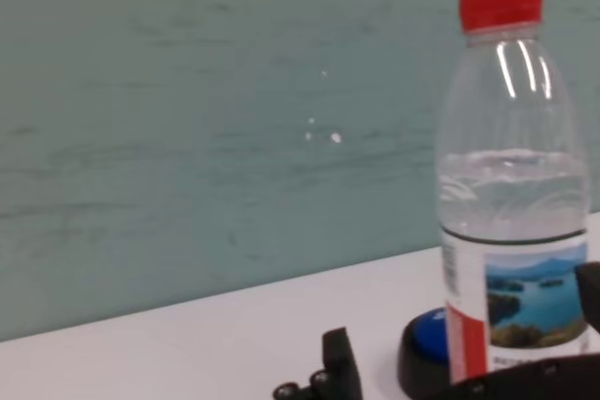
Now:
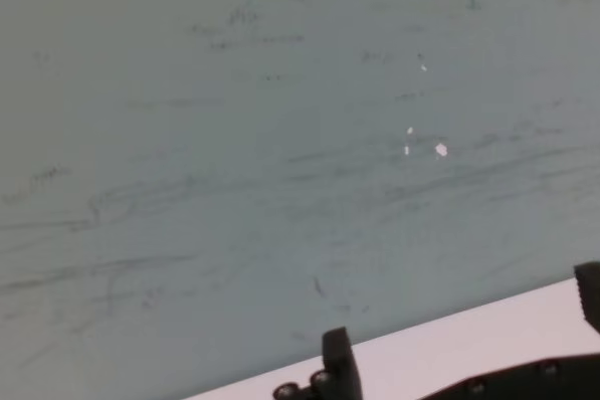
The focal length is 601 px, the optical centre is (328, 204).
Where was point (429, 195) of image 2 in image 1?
[325, 173]
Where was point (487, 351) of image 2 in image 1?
[356, 293]
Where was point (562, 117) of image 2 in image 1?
[434, 120]
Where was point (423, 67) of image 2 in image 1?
[325, 73]
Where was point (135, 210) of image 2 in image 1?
[87, 165]
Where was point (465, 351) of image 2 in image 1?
[340, 292]
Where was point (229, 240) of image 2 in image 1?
[162, 195]
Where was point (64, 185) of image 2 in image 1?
[32, 140]
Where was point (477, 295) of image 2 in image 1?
[360, 256]
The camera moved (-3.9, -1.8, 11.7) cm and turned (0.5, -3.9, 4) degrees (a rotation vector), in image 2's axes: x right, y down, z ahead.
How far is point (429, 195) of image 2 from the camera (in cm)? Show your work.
Match in image 1: (325, 173)
Lens distortion: small
With the camera's turn undone = (325, 173) rotated by (-0.5, 3.9, -4) degrees = (364, 177)
Parallax in x = 364 − 429 = -65 px
Pixels from centre = 364 − 328 = 36 px
Depth = (focal length × move right − pixels from centre × move ahead) ÷ parallax = (601 × (-3.9) − 36 × 11.7) ÷ (-65) = (-2343.9 − 421.2) ÷ (-65) = -2765.1 ÷ (-65) = 42.5 cm
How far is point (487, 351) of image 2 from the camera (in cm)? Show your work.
Match in image 1: (356, 293)
Lens distortion: small
With the camera's turn undone = (356, 293) rotated by (-0.5, 3.9, -4) degrees = (404, 295)
Parallax in x = 404 − 487 = -83 px
Pixels from centre = 404 − 328 = 76 px
Depth = (focal length × move right − pixels from centre × move ahead) ÷ parallax = (601 × (-3.9) − 76 × 11.7) ÷ (-83) = (-2343.9 − 889.2) ÷ (-83) = -3233.1 ÷ (-83) = 39.0 cm
